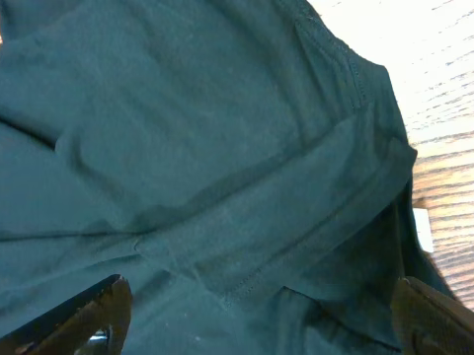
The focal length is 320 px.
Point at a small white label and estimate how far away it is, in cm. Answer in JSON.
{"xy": [424, 229], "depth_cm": 18.7}
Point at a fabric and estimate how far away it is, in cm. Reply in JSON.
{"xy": [196, 148], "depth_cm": 22.5}
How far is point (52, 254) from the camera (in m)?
0.277
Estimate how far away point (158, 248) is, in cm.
23.7
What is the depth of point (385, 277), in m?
0.194
